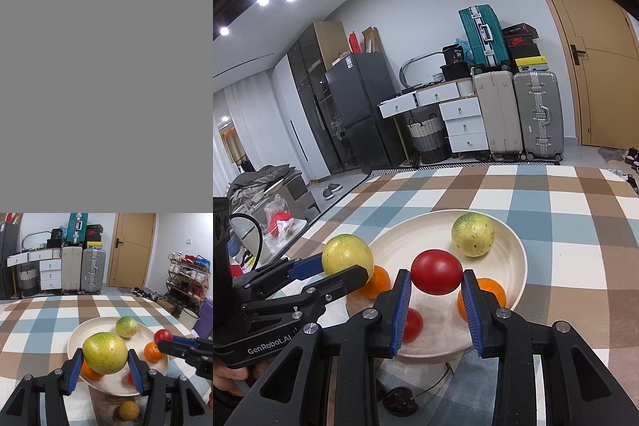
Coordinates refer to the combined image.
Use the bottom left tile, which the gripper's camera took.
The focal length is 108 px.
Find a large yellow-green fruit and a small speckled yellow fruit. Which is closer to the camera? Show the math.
Large yellow-green fruit: pixel (105, 353), depth ≈ 10.2 cm
Small speckled yellow fruit: pixel (128, 410), depth ≈ 12.4 cm
Comparison: 10.2 < 12.4
Answer: large yellow-green fruit
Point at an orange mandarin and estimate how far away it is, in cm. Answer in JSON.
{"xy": [89, 373], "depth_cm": 17.6}
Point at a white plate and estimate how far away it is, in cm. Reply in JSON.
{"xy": [77, 335], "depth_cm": 25.9}
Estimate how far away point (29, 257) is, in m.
1.283
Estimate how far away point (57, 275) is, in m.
1.689
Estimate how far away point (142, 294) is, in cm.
227.5
